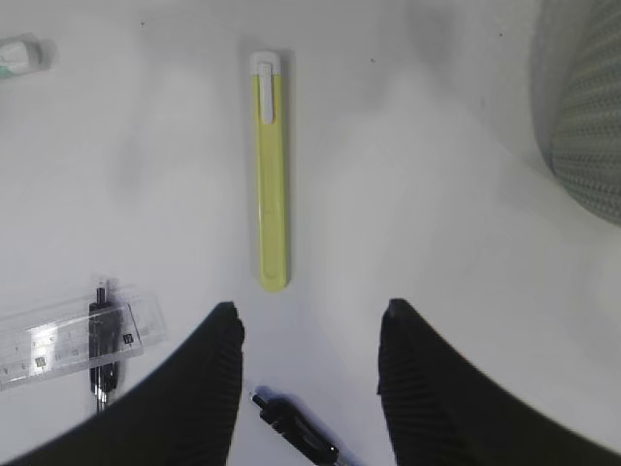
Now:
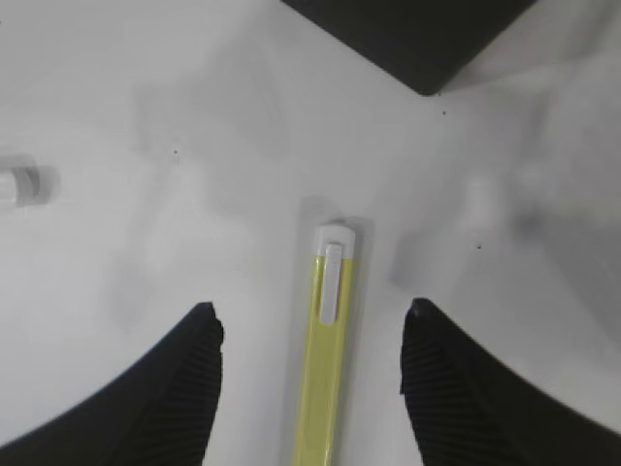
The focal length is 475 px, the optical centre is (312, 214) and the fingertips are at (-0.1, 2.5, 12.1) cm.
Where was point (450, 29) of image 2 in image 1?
out of view
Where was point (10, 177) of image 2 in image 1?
[21, 45]
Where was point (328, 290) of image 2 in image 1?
[265, 98]
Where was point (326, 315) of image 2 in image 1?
[266, 116]
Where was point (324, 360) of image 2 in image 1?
[270, 150]
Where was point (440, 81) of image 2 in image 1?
out of view
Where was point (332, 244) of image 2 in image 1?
[263, 63]
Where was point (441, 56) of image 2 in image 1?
out of view
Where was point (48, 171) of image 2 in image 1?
[47, 43]
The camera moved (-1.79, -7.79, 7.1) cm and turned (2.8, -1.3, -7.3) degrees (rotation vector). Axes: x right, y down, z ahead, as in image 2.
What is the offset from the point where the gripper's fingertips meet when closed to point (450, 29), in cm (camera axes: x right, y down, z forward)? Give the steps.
In image 1: out of view, so can't triangulate
Depth by eye ≈ 11.9 cm
Right of the camera = (x − centre x) × depth / focal length = (450 − 312) × 11.9 / 475 = 3.5 cm
Down from the camera = (y − centre y) × depth / focal length = (29 − 214) × 11.9 / 475 = -4.6 cm
From the fingertips = (right, down, depth) − fingertips = (3.5, -4.6, 11.9) − (-0.1, 2.5, 12.1) = (3.6, -7.1, -0.2) cm
Would closing now pinch that exact spot? no
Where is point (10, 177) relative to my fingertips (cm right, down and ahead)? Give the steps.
In image 1: (21, 45)
Lens distortion: small
Without the rotation = (21, 45) rotated by (-2.8, 1.3, 7.3) degrees = (62, 39)
Parallax in y = 39 − 177 = -138 px
Pixels from centre = 39 − 214 = -175 px
Depth = (focal length × move down − pixels from centre × move ahead) / parallax = (475 × (-7.79) − (-175) × 7.1) / (-138) = (-3700.25 − (-1242.5)) / (-138) = -2457.75 / (-138) = 17.8 cm
Right of the camera = (x − centre x) × depth / focal length = (10 − 312) × 17.8 / 475 = -11.3 cm
Down from the camera = (y − centre y) × depth / focal length = (177 − 214) × 17.8 / 475 = -1.4 cm
From the fingertips = (right, down, depth) − fingertips = (-11.3, -1.4, 17.8) − (-0.1, 2.5, 12.1) = (-11.2, -3.9, 5.7) cm
Would closing now pinch that exact spot? no
